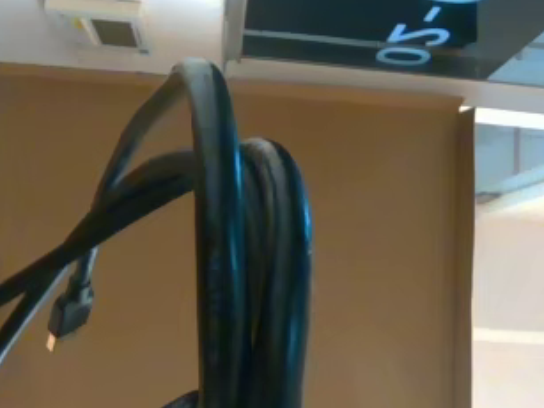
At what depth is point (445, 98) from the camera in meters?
1.029

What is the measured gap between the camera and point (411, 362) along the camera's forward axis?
0.918 meters

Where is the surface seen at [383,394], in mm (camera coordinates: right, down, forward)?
(178, 304, 904)

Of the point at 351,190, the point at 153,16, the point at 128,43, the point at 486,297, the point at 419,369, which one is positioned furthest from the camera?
the point at 486,297

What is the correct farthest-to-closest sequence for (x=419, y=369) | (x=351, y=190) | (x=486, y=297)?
(x=486, y=297), (x=351, y=190), (x=419, y=369)

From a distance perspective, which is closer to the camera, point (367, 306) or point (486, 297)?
point (367, 306)

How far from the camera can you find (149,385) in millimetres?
886

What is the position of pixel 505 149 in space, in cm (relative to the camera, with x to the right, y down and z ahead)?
(78.9, -18.1, 196.1)

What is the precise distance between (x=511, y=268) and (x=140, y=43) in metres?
1.710

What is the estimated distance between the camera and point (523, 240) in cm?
211.2

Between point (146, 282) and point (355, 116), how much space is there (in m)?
0.453

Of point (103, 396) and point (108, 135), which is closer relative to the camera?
point (103, 396)

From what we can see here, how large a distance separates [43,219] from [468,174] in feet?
2.338

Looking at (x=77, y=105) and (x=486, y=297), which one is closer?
(x=77, y=105)

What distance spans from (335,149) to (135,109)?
0.344 m

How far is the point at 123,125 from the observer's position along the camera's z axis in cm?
96.3

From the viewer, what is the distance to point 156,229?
93.7cm

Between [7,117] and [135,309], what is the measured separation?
37.8 centimetres

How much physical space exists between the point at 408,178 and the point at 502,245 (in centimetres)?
129.0

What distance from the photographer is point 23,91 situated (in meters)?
0.954

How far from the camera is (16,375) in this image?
87.1cm

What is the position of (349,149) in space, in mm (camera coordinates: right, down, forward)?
(133, -91, 992)

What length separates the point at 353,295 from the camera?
0.936 meters
